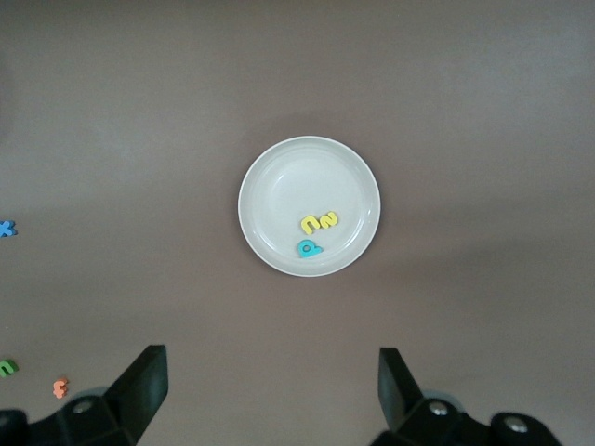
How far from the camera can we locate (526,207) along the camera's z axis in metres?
0.522

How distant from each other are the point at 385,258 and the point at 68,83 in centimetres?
51.9

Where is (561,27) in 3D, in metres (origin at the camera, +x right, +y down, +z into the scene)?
(0.353, -0.266, 0.481)

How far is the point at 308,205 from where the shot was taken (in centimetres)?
52.2

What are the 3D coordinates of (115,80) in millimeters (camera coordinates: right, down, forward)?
(-258, -202, 499)

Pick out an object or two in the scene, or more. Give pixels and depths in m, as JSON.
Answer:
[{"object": "beige plate", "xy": [270, 186], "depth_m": 0.516}]

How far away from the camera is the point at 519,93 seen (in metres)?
0.496

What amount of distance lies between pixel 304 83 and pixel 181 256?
1.015ft

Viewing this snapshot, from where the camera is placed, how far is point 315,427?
22.98 inches

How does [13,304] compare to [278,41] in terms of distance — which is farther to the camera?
[13,304]

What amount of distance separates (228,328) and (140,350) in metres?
0.146

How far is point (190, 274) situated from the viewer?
1.790 feet

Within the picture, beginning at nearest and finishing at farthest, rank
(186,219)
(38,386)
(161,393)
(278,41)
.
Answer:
(161,393) → (278,41) → (186,219) → (38,386)

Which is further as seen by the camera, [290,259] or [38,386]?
[38,386]

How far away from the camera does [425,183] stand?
20.39 inches

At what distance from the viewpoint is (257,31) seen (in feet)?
1.597

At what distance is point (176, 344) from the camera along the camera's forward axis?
56.4 centimetres

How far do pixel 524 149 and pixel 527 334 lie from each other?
0.283 metres
